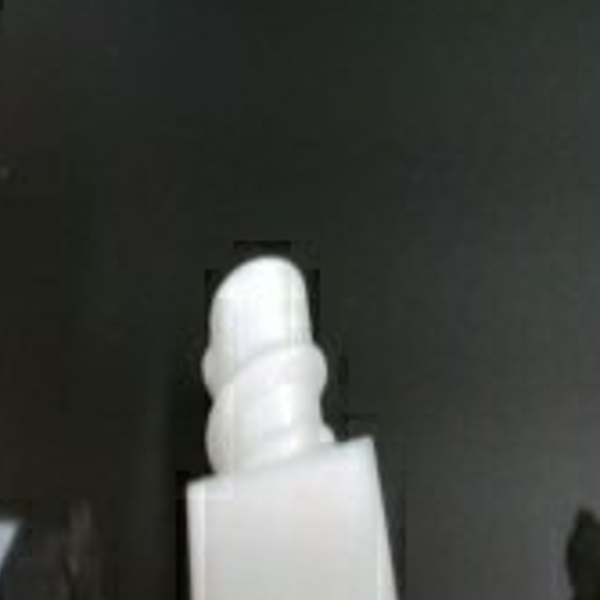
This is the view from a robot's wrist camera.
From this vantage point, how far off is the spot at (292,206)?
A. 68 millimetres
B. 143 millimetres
B. 143 millimetres

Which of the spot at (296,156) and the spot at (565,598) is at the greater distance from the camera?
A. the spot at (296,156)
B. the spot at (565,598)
A. the spot at (296,156)

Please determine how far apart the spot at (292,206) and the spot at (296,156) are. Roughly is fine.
9 millimetres

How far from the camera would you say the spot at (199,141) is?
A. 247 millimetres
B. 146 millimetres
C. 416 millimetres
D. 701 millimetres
B. 146 millimetres

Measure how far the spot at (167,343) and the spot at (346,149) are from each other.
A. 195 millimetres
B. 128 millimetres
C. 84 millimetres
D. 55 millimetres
D. 55 millimetres

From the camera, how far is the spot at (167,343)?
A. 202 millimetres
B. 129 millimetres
B. 129 millimetres

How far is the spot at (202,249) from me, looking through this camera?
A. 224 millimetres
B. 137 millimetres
B. 137 millimetres

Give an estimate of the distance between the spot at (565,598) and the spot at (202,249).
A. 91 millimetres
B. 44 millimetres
A. 91 millimetres

